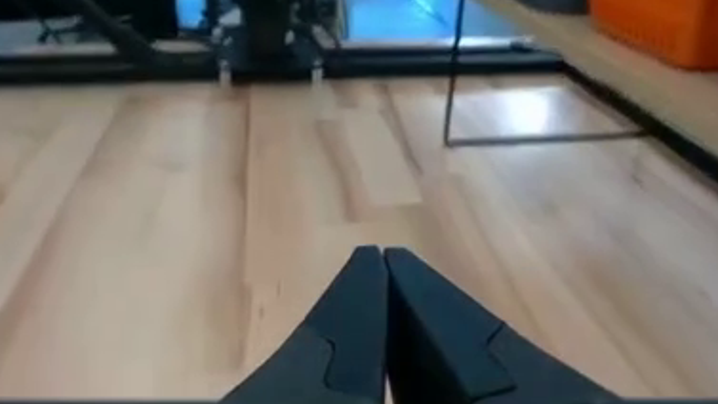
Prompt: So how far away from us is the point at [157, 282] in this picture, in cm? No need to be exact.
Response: Approximately 37 cm.

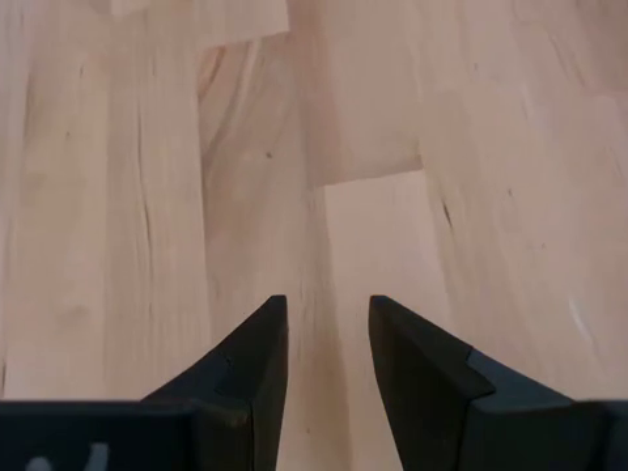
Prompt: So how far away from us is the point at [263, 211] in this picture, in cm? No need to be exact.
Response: Approximately 17 cm.

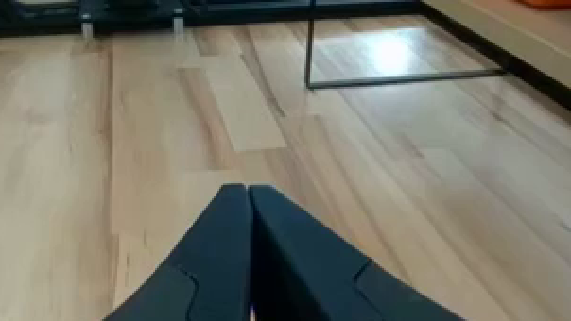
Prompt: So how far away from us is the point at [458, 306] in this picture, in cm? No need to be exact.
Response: Approximately 34 cm.

